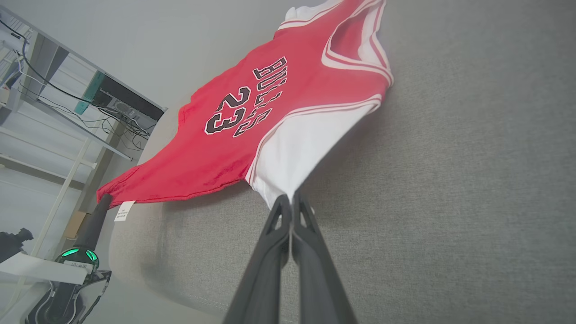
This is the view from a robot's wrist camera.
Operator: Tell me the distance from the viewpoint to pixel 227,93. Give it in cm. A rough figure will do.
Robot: Looks like 36 cm.
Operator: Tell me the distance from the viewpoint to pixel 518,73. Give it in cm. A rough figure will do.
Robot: Looks like 14 cm.
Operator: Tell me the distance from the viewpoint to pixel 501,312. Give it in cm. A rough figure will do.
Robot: Looks like 11 cm.
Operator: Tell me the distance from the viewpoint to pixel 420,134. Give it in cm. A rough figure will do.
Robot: Looks like 16 cm.
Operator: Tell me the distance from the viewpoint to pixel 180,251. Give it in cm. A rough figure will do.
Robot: Looks like 30 cm.
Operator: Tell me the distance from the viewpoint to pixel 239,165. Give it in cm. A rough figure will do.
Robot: Looks like 25 cm.
